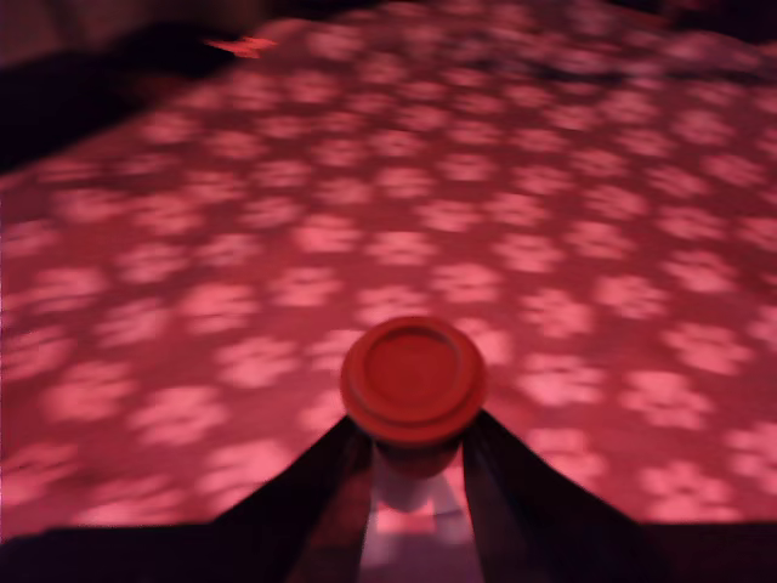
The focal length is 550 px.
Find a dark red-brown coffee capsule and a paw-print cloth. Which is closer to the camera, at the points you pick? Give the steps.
Dark red-brown coffee capsule: pixel (410, 379), depth ≈ 10.5 cm
Paw-print cloth: pixel (565, 197), depth ≈ 34.0 cm
Compare the depths: 10.5 < 34.0
Answer: dark red-brown coffee capsule
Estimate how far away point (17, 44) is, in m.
0.454
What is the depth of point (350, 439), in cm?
10.6
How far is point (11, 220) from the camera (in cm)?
30.6
